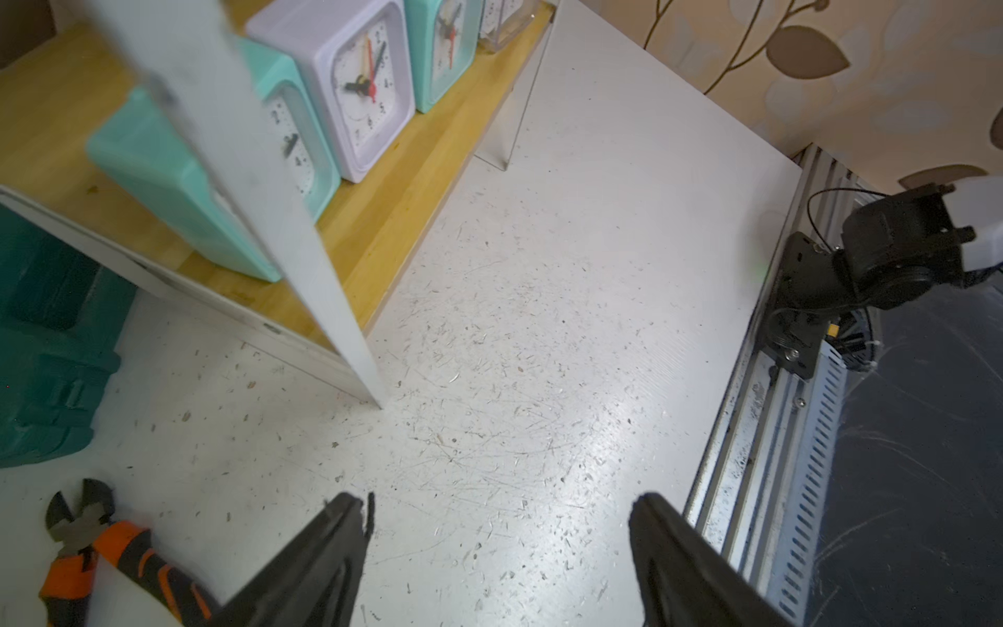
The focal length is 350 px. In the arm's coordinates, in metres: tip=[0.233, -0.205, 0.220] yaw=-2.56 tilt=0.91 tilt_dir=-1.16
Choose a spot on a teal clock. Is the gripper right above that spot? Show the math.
Teal clock: pixel (137, 149)
Spot straight below the gripper: (445, 491)
Offset right in the picture: about -0.109 m
Offset up in the picture: about 0.089 m
Picture right, in the arm's axes = (cos(yaw), sin(yaw)) = (cos(-2.56), sin(-2.56)) = (-0.836, -0.549)
Picture up, in the arm's axes = (-sin(yaw), cos(yaw)) = (0.549, -0.836)
Move = offset right * picture right + offset up * picture up = -0.109 * (-0.836, -0.549) + 0.089 * (0.549, -0.836) = (0.140, -0.015) m
Goal = tip + move = (0.233, -0.205) + (0.140, -0.015) = (0.373, -0.220) m
Distance to move = sqrt(0.140^2 + (-0.015)^2) = 0.141 m
Lined up (within 0.02 m)? 0.141 >= 0.02, so no
